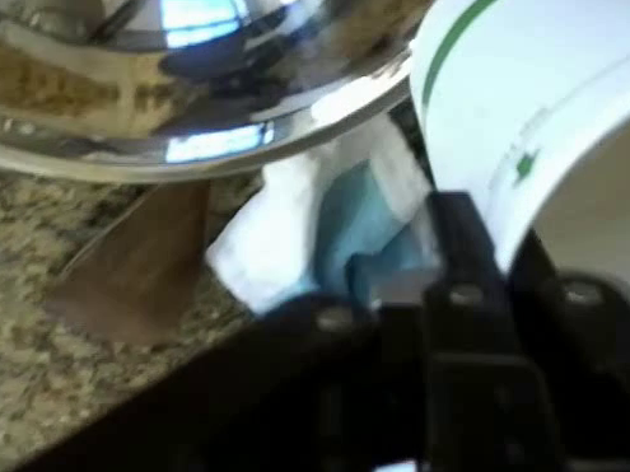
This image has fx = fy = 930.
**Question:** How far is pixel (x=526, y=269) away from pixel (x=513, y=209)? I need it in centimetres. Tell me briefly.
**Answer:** About 1.0 cm, straight-line.

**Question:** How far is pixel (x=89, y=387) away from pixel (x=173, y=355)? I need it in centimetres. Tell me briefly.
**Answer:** About 5.9 cm, straight-line.

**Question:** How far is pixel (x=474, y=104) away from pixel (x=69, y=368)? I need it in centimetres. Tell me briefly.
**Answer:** About 43.3 cm, straight-line.

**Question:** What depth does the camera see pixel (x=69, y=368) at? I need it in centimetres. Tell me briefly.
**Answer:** About 55.9 cm from the camera.

